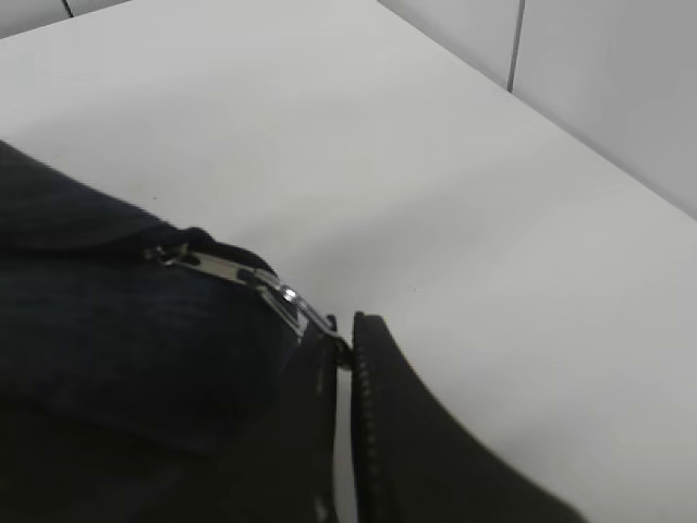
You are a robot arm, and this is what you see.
Assess if the spot at pixel <582, 166> is at a larger distance from the camera than the spot at pixel <322, 75>.
(a) No
(b) Yes
a
Estimate how far from the lens the spot at pixel <303, 475> is.
(a) 6.4 centimeters
(b) 3.6 centimeters
(c) 11.6 centimeters
a
Please determine whether the spot at pixel <23, 117> is closer to the camera than the spot at pixel <622, 388>.
(a) No
(b) Yes
a
In three-dimensional space, how far apart are the spot at pixel <303, 475> and the spot at pixel <578, 38>?
(a) 36.7 centimeters
(b) 24.6 centimeters
a
